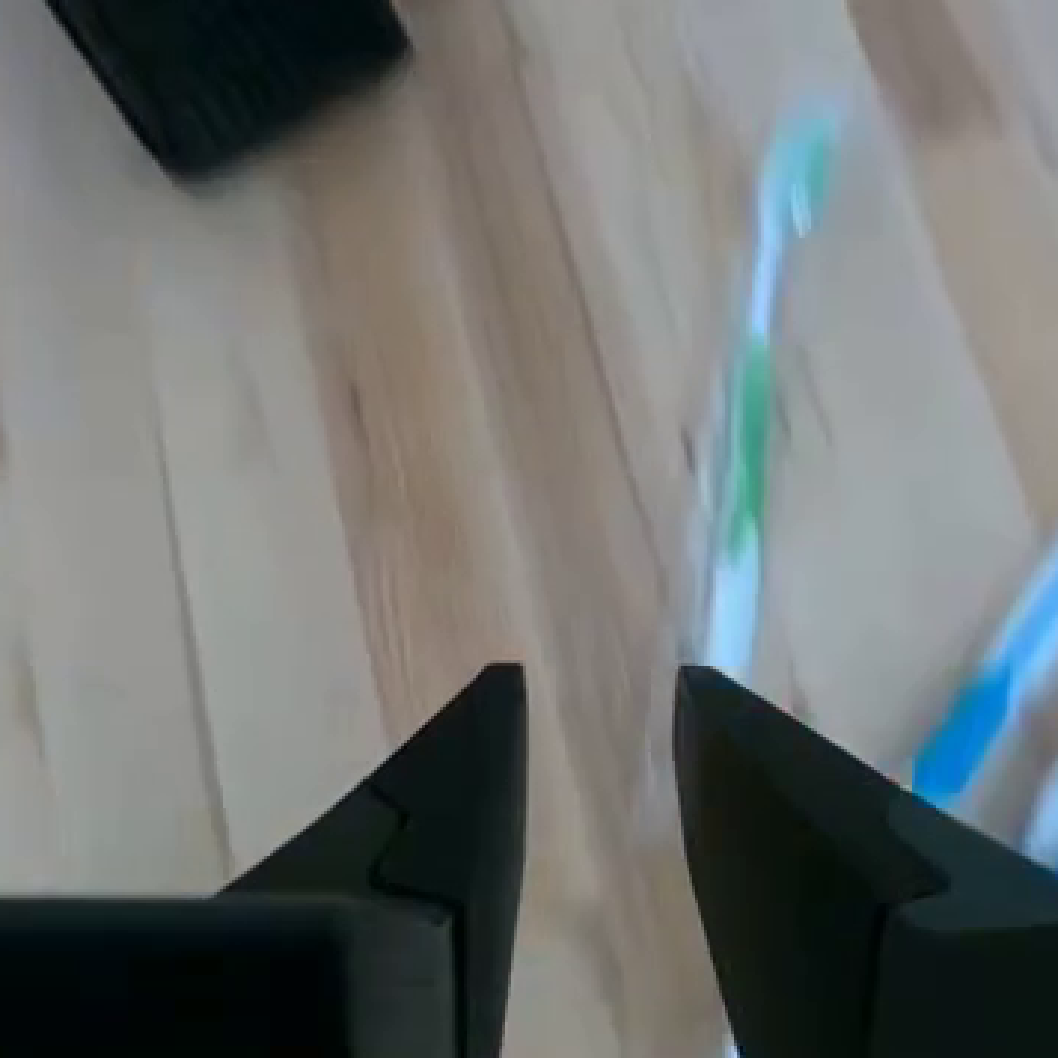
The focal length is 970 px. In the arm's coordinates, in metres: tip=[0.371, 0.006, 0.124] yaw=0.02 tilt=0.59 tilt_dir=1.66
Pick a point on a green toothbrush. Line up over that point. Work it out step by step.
Green toothbrush: pixel (750, 447)
Going straight down, the gripper lands at: (576, 736)
Gap right in the image ≈ 0.047 m
Gap up in the image ≈ 0.075 m
Image right, in the arm's axes = (cos(yaw), sin(yaw)) = (cos(0.02), sin(0.02)) = (1.000, 0.020)
Image up, in the arm's axes = (-sin(yaw), cos(yaw)) = (-0.020, 1.000)
Move = gap right * image right + gap up * image up = 0.047 * (1.000, 0.020) + 0.075 * (-0.020, 1.000) = (0.045, 0.076) m
Goal = tip + move = (0.371, 0.006) + (0.045, 0.076) = (0.416, 0.082) m
Distance to move = sqrt(0.045^2 + 0.076^2) = 0.088 m
Lined up to begin with (within 0.02 m)? 0.088 >= 0.02, so no
